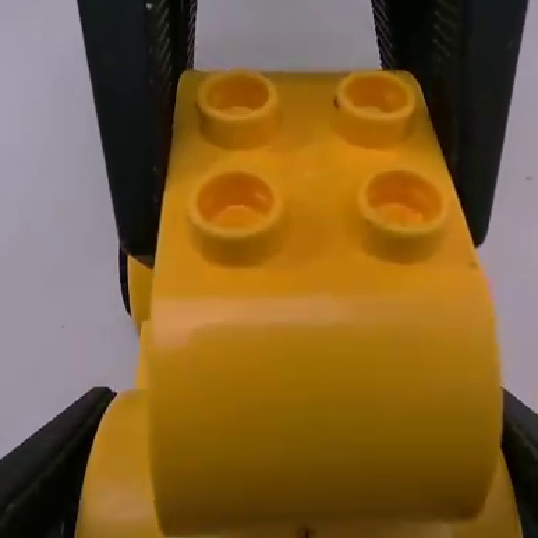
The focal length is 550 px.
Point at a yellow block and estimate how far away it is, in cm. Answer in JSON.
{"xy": [319, 342], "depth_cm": 5.0}
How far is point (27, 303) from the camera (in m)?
0.120
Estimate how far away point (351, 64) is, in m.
0.175
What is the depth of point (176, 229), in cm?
5.7
